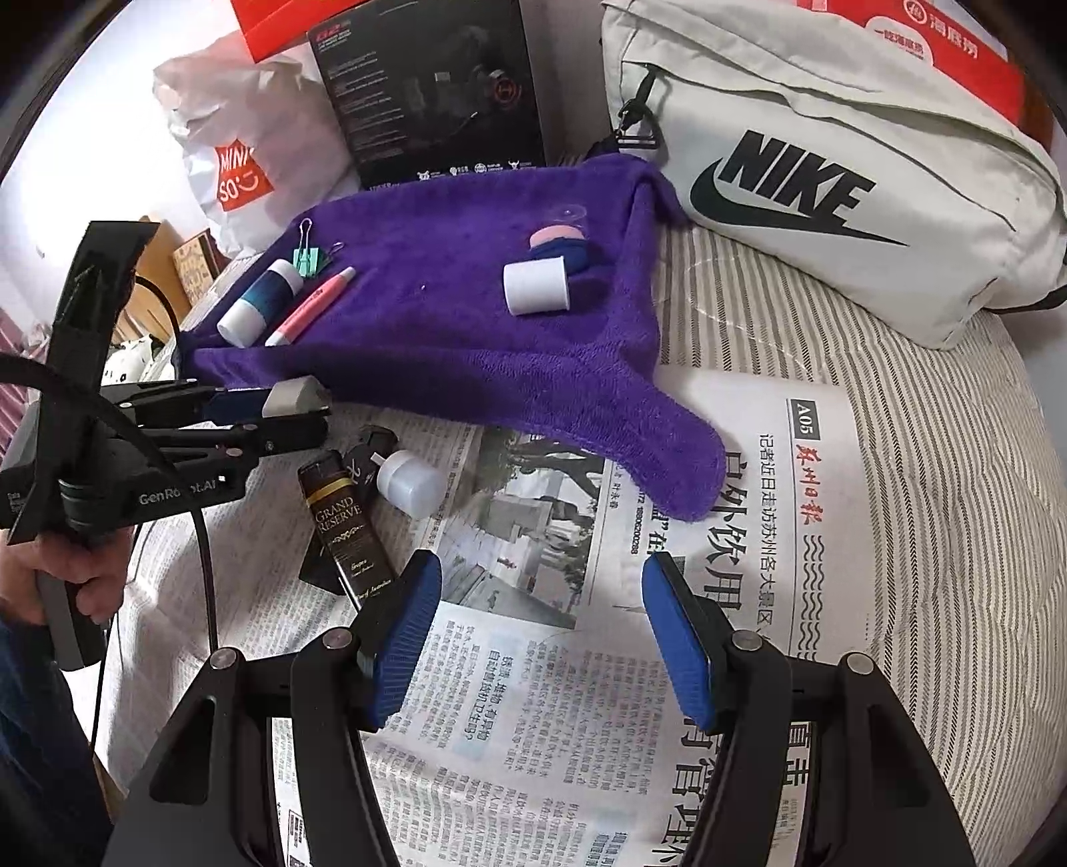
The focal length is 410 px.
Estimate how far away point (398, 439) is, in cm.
19.0
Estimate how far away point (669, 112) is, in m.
0.183
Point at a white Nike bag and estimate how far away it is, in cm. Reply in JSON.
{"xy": [798, 167], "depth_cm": 15.5}
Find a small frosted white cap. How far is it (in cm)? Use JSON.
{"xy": [409, 483], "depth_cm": 15.2}
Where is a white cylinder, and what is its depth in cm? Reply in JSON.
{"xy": [535, 287], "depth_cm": 19.4}
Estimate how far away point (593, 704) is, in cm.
11.9
